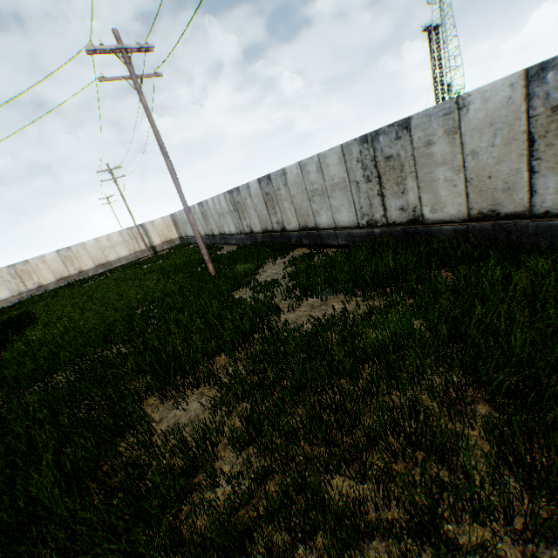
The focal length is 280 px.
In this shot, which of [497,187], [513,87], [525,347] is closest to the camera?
[525,347]

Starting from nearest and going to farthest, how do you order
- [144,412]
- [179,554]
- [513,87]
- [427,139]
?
[179,554] < [144,412] < [513,87] < [427,139]

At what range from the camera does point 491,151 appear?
6262 millimetres

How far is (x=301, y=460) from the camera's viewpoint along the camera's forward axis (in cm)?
318

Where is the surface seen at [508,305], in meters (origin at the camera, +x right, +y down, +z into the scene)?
(3.81, 0.44, 4.63)

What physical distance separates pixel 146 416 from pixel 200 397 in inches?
37.1

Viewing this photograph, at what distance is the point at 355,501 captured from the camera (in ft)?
8.82

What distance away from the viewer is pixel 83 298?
56.6 feet

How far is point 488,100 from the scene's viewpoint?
594 centimetres

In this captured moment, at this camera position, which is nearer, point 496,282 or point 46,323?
point 496,282

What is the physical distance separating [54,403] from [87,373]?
3.81ft

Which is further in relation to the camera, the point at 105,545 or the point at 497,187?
the point at 497,187

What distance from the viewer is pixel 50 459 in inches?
169

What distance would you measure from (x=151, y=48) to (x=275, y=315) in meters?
11.4

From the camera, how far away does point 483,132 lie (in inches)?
245

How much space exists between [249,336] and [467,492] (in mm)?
4463

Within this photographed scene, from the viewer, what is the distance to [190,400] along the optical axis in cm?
524

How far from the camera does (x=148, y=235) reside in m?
33.0

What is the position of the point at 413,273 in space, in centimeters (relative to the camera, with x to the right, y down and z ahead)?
(327, -14, 677)

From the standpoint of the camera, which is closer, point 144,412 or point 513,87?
point 144,412

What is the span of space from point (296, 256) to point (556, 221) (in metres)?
7.94

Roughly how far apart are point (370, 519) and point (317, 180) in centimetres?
1043

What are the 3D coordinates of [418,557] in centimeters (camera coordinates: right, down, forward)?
(118, 234, 234)
